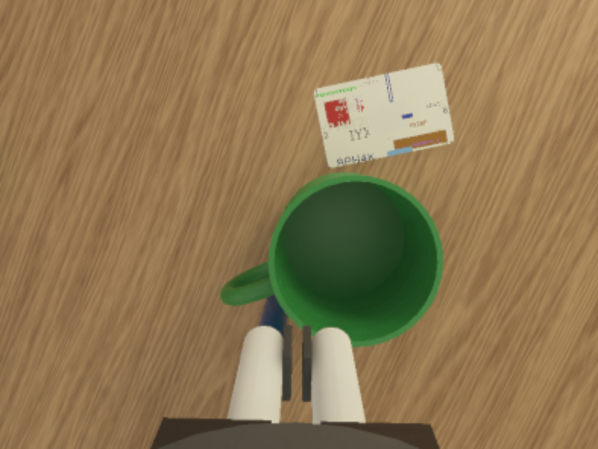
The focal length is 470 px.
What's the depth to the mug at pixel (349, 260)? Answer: About 32.2 centimeters.
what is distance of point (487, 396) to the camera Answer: About 33.7 centimeters.
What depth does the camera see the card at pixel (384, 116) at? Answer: About 31.2 centimeters.
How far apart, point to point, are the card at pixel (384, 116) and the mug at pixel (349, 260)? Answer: About 10.0 centimeters.
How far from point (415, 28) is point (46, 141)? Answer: About 26.2 centimeters.
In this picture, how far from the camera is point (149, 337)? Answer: About 33.5 centimeters.
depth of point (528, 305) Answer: About 32.8 centimeters.
